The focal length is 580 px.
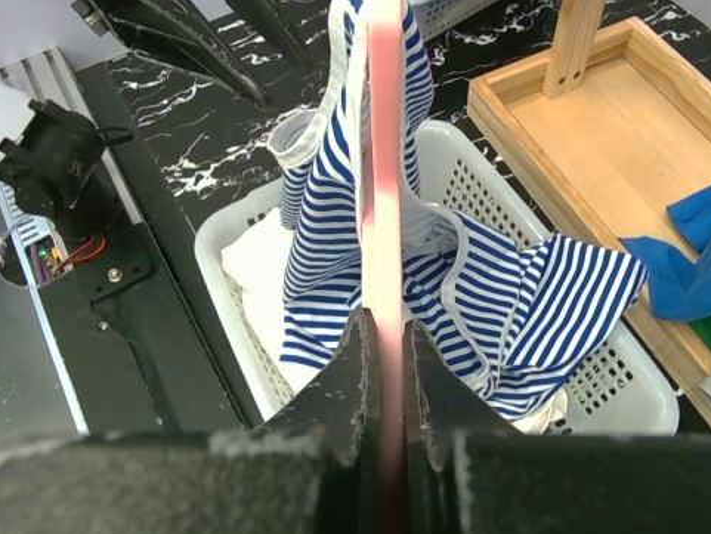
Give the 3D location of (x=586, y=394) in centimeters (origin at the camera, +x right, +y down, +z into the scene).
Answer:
(19.3, 10.7, 47.3)

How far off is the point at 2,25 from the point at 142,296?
433mm

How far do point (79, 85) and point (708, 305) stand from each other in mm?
781

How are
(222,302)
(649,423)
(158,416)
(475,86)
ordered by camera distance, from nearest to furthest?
(649,423), (222,302), (158,416), (475,86)

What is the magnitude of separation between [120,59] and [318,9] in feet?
0.898

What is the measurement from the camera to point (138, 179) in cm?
69.4

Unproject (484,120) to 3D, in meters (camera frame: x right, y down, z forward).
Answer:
(0.147, -0.167, 0.648)

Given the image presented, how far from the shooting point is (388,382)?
0.117m

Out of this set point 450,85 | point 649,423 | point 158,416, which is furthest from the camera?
point 450,85

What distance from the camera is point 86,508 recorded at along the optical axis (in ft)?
0.109

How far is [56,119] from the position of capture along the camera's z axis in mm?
532

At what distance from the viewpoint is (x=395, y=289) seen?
133 millimetres

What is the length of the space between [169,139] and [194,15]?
0.495 metres

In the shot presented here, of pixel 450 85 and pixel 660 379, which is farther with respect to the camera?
pixel 450 85

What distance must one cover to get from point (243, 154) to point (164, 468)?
0.676 meters

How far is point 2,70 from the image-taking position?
2.599 feet

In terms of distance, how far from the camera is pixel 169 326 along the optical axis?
58.2 cm

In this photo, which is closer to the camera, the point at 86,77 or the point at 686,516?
the point at 686,516

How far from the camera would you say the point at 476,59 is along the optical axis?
727 mm

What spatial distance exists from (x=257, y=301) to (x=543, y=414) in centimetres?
24.7

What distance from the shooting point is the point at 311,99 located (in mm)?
717

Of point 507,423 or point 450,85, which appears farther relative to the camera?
point 450,85

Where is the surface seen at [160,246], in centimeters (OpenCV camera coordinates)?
(-20.8, -2.3, 63.6)
